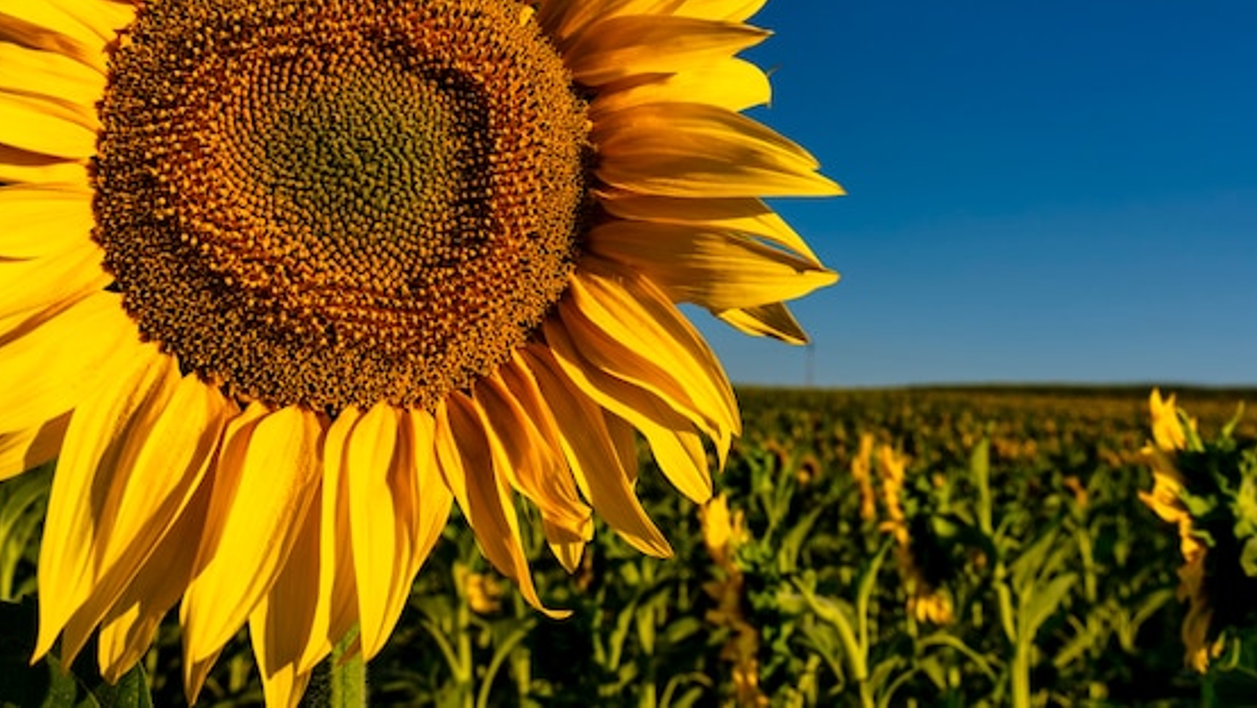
Q: How far does the yellow flower in field near <1183, 520> extend at its longest, in cm? Round it. Number only.
A: 19
Q: I'd like to know which is nearer the camera: the flower disc near <339, 171> or the yellow flower in field near <1183, 520>.
A: flower disc
Q: What is the real-world size of the yellow petal near <121, 491> at its longest, in cm? Round it. Number only.
A: 9
